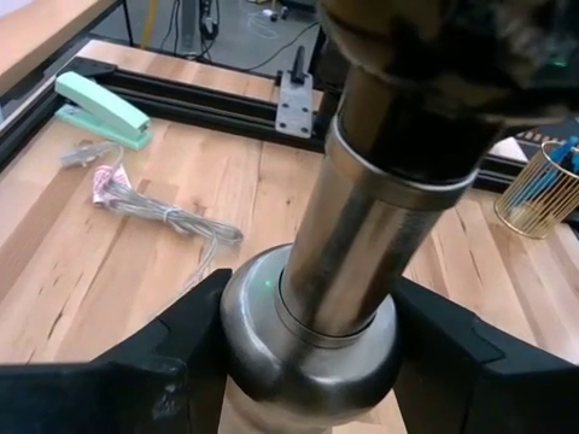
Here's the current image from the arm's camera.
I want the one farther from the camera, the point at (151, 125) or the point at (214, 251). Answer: point at (151, 125)
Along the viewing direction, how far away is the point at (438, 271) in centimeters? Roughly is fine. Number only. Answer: 46
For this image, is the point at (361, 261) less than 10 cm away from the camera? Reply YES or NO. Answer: YES
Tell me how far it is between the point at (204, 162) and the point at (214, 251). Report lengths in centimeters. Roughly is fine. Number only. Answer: 14
